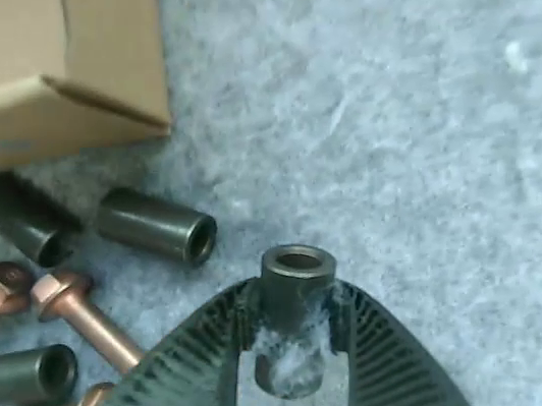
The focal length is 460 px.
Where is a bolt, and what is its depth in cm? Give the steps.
Position in the image: (59, 291)
Edges: (37, 281), (140, 348)
Size in pixels = sqrt((140 - 37)^2 + (348 - 281)^2) = 123 px
Real size: about 4.0 cm
Distance = focal length * real size / size in pixels = 460 * 4.0 / 123 = 15.0 cm
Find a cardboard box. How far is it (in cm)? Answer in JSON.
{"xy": [73, 67], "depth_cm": 11.0}
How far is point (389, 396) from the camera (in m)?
0.086
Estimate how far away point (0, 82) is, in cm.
10.7
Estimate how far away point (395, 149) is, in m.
0.141
